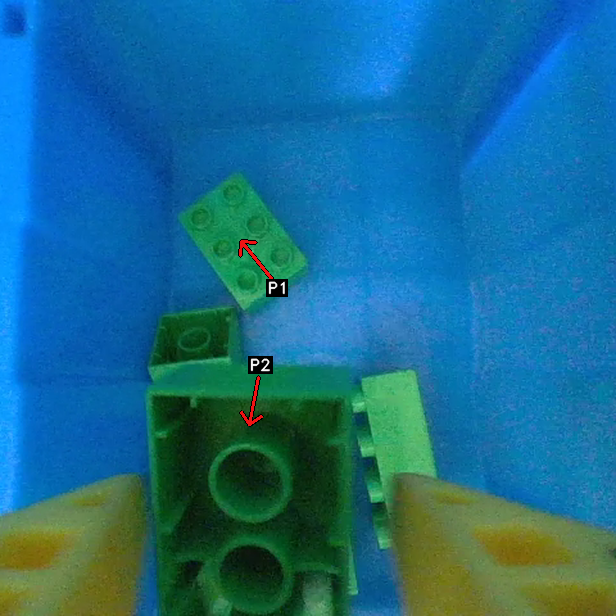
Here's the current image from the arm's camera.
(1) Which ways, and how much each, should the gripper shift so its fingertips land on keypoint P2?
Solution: Left: 0.4 centimeters, up: 1.2 centimeters, forward: 0.7 centimeters.
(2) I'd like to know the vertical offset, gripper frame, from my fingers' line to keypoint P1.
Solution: Up: 1.0 centimeters.
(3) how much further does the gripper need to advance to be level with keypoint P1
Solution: 12.0 centimeters.
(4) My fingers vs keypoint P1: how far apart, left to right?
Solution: Left: 0.9 centimeters.
